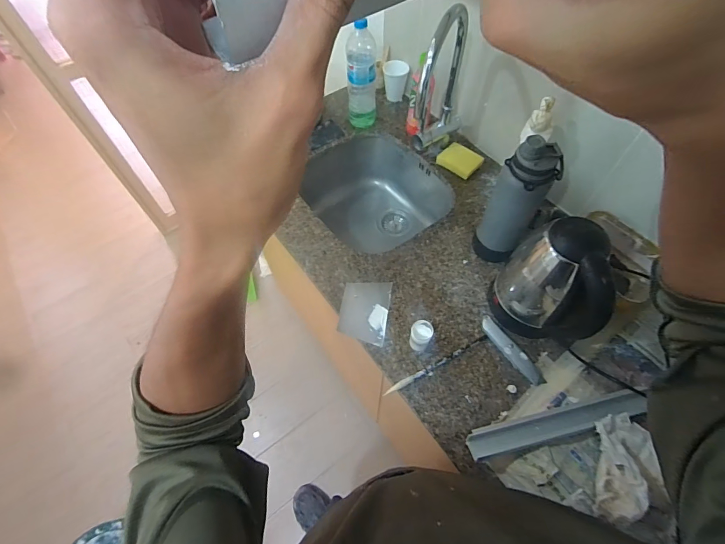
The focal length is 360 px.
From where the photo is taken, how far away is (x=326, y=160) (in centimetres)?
115.3

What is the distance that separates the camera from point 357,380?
1459mm

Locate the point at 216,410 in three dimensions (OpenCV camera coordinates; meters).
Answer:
(-0.112, 0.106, 0.279)

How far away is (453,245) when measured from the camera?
848 mm

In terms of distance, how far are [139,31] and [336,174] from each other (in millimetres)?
1108

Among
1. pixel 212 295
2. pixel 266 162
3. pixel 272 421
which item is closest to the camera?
pixel 266 162

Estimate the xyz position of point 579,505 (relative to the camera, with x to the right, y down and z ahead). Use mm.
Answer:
(329, 354, 553)

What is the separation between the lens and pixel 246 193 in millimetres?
129

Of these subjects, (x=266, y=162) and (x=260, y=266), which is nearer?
(x=266, y=162)

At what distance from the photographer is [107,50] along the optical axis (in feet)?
0.32

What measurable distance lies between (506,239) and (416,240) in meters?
0.21

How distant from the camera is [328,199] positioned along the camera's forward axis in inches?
47.33

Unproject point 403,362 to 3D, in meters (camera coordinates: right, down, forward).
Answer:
(0.080, 0.176, 0.708)

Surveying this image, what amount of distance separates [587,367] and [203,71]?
75.9 cm

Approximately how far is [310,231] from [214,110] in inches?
30.14

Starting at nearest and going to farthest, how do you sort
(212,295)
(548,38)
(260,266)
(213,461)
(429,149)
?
(548,38) < (212,295) < (213,461) < (429,149) < (260,266)

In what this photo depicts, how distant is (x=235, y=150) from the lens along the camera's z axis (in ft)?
0.40

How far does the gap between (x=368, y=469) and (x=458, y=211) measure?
1048 millimetres

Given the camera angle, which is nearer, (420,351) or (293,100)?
(293,100)

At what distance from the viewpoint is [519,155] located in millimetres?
607

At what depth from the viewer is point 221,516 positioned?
0.838ft

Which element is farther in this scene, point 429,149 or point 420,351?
point 429,149

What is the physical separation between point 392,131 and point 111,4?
3.352 ft
